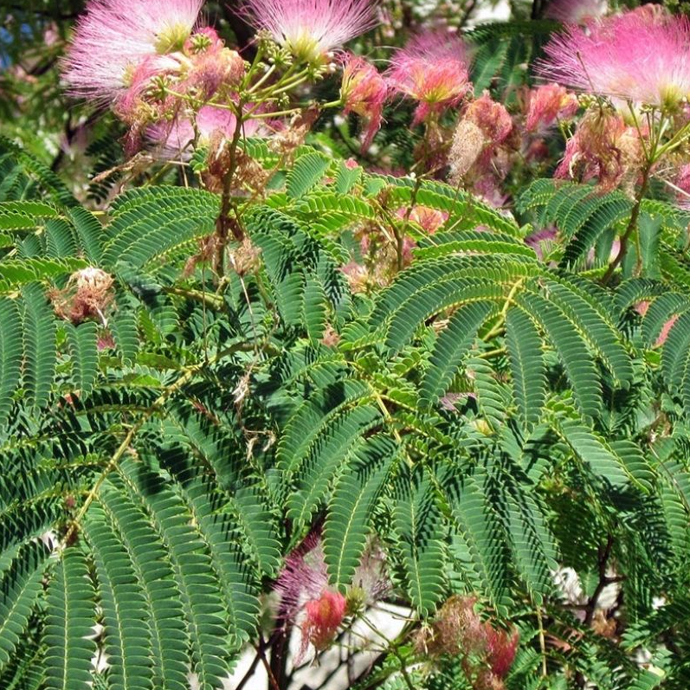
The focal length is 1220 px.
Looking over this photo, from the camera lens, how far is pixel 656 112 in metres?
2.41

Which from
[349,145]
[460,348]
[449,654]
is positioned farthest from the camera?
[349,145]

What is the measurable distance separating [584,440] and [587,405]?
0.13m

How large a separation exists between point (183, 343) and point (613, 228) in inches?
38.9

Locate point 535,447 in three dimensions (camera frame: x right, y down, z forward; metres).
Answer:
(0.35, 0.19, 2.24)

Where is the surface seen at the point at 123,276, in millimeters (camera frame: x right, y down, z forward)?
(-406, -125, 2219)

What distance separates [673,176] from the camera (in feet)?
8.55

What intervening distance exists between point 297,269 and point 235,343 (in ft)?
0.70

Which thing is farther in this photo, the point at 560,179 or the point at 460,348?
the point at 560,179

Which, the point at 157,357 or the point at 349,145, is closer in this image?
the point at 157,357

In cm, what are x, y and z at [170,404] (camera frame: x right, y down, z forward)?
(-30, 10, 211)

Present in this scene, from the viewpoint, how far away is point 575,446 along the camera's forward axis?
2.20 meters

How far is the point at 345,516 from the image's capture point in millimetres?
1997

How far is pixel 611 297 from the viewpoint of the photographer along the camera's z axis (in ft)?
7.44

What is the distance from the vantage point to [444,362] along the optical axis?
208cm

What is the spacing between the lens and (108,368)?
2244 mm

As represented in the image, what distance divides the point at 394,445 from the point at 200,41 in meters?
0.84

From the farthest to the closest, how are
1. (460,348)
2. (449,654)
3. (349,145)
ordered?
(349,145) → (449,654) → (460,348)

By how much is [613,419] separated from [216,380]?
27.6 inches

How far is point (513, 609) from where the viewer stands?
226 centimetres

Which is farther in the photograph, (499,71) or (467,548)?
(499,71)

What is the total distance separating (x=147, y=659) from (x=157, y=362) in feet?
2.04

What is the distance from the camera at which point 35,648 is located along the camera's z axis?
6.38 feet
